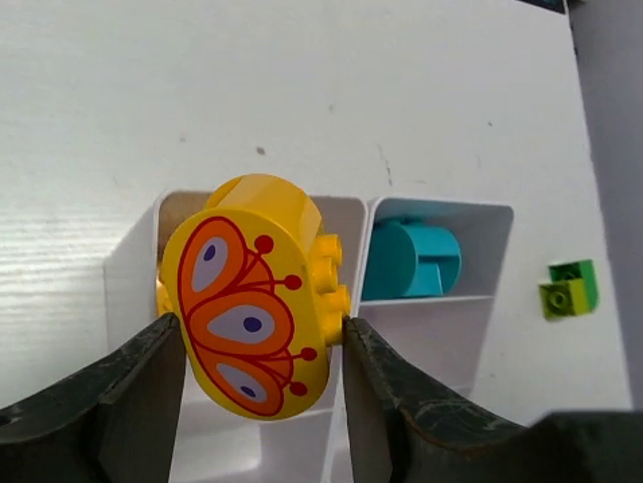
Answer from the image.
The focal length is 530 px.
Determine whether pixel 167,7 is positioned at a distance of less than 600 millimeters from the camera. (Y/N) Y.
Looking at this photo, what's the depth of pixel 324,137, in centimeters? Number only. 40.1
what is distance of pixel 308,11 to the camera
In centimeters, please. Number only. 41.3
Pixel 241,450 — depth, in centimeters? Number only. 32.1
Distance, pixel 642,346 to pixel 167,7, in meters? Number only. 0.571
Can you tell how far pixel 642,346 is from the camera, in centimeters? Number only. 58.3
